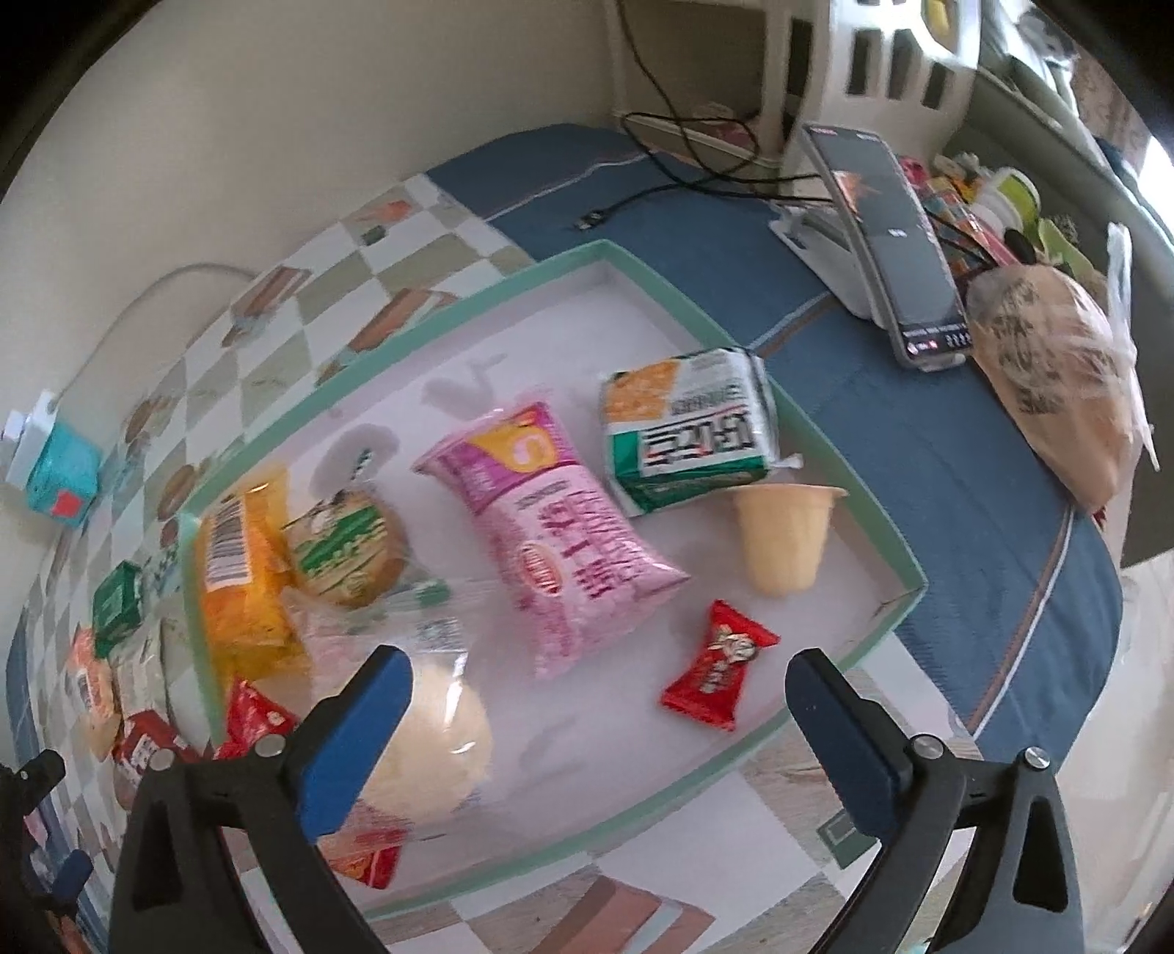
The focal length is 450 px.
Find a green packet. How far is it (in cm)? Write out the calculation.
Position in the image: (690, 422)
Edge pixels: (605, 451), (773, 403)
Apparent size = sqrt((773 - 605)^2 + (451 - 403)^2) = 175 px
Physical size ≈ 6.6 cm
Depth = focal length * physical size / apparent size = 450 * 6.6 / 175 = 17.0 cm
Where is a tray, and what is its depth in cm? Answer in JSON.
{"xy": [588, 759], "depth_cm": 15.2}
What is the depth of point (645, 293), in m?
0.216
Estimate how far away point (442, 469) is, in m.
0.163
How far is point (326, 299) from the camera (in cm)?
27.1
